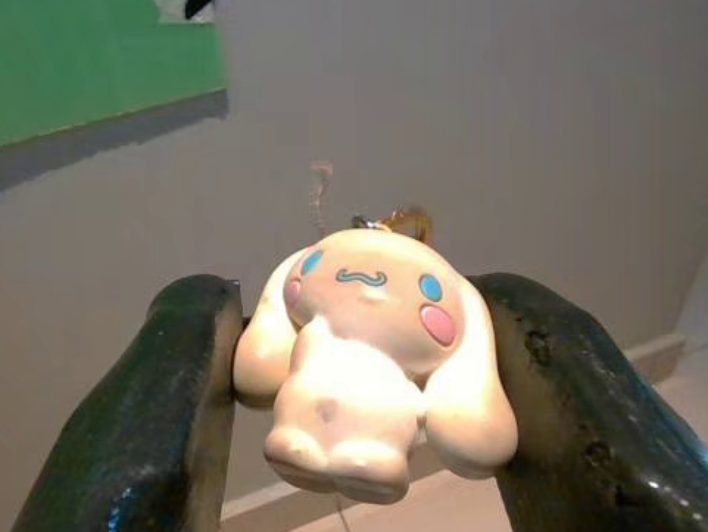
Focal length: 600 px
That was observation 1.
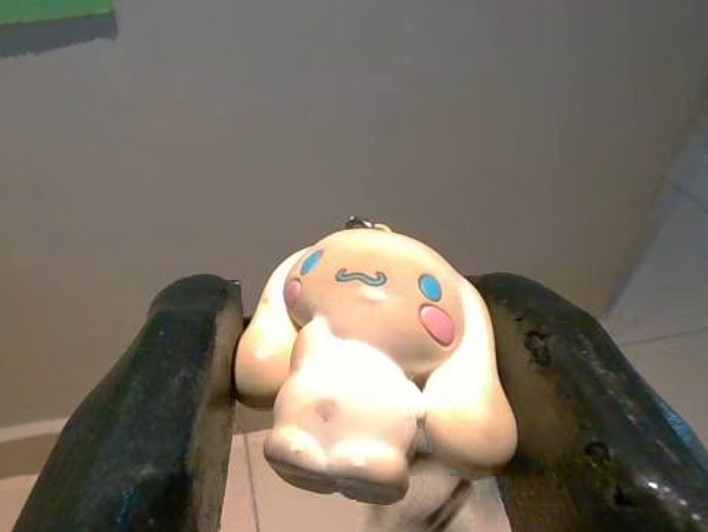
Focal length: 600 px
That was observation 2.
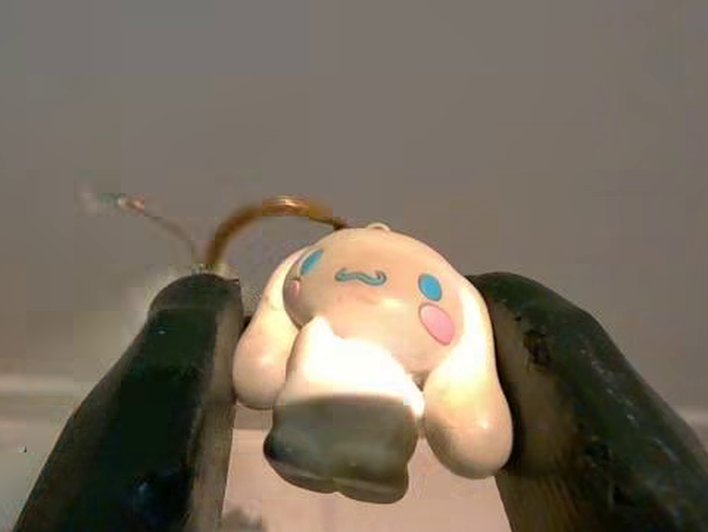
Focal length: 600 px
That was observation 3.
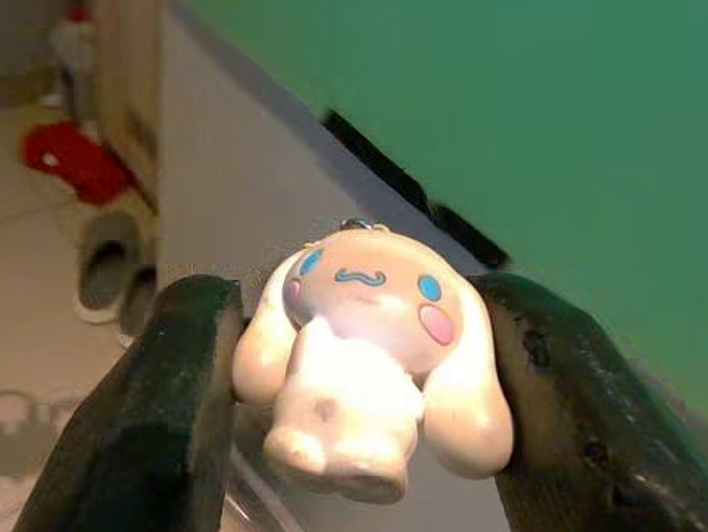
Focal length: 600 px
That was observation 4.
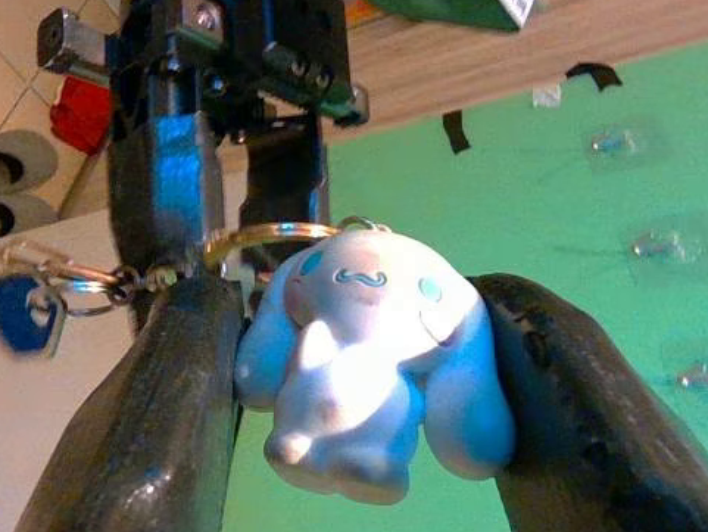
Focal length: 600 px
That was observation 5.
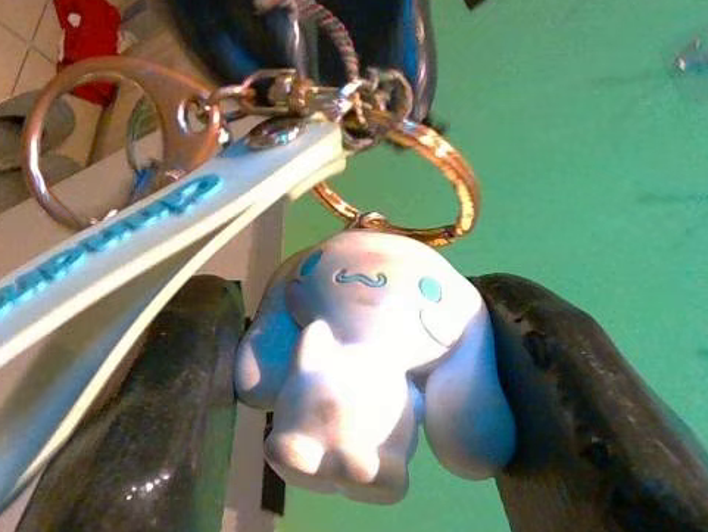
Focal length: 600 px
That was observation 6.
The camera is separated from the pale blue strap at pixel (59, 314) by 6 centimeters.
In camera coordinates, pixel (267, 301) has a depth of 9 centimeters.
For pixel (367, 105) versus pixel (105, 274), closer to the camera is pixel (105, 274).
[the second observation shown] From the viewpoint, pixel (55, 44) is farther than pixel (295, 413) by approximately 43 centimeters.
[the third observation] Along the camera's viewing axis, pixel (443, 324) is 8 centimeters out.
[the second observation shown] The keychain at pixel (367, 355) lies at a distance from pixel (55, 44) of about 55 centimeters.
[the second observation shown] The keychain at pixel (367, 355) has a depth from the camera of 8 centimeters.
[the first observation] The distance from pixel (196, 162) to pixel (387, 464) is 47 centimeters.
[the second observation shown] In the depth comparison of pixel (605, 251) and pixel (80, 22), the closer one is pixel (80, 22).
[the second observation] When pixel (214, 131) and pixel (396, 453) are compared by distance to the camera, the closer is pixel (396, 453).
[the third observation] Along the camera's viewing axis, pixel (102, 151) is 40 centimeters out.
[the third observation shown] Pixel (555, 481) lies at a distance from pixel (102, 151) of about 40 centimeters.
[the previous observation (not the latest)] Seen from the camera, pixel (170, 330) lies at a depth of 8 centimeters.
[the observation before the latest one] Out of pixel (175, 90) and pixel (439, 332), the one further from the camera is pixel (175, 90).
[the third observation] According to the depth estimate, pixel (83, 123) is 38 centimeters from the camera.
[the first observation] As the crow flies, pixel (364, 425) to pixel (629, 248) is 88 centimeters.
